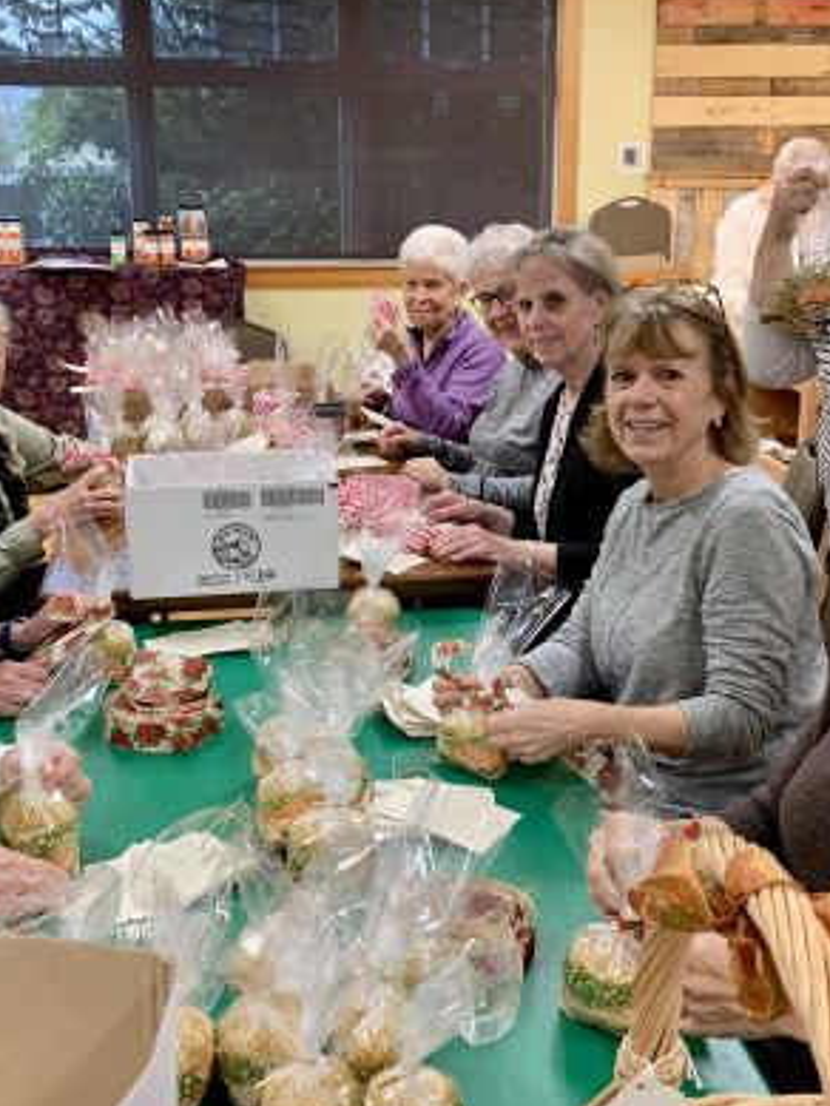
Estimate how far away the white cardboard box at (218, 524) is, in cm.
214.5
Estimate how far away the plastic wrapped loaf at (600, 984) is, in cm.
119.2
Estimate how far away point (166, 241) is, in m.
6.20
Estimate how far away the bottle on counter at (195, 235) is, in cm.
627.0
